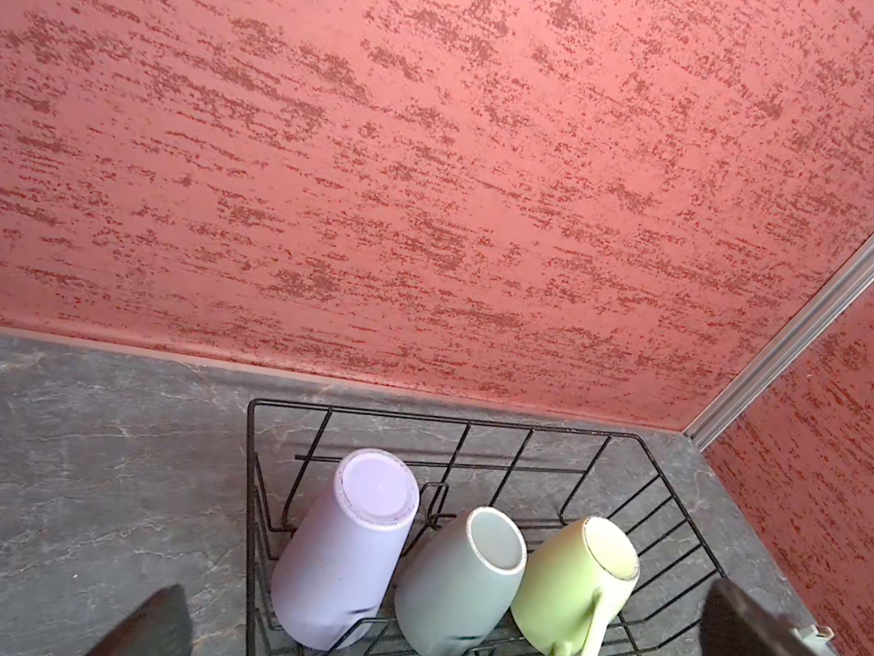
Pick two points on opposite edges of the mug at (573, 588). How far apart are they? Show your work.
Actual size ≈ 12.1 cm
Edges: (541, 651), (608, 521)
Apparent size = √((608 − 541)² + (651 − 521)²) = 146 px
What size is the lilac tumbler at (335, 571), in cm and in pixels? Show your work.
Actual size ≈ 14.2 cm
Edges: (294, 639), (403, 463)
Apparent size = √((403 − 294)² + (639 − 463)²) = 207 px
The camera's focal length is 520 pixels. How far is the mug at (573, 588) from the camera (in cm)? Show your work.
Distance = focal length × actual size / apparent size = 520 × 12.1 / 146 = 43.1 cm
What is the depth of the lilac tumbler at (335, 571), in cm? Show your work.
Distance = focal length × actual size / apparent size = 520 × 14.2 / 207 = 35.7 cm
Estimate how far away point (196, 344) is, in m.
0.572
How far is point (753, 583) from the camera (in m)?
0.709
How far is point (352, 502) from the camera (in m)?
0.327
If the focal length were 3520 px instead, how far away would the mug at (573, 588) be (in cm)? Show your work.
Distance = focal length × actual size / apparent size = 3520 × 12.1 / 146 = 291.7 cm
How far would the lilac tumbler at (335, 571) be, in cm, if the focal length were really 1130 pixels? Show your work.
Distance = focal length × actual size / apparent size = 1130 × 14.2 / 207 = 77.5 cm
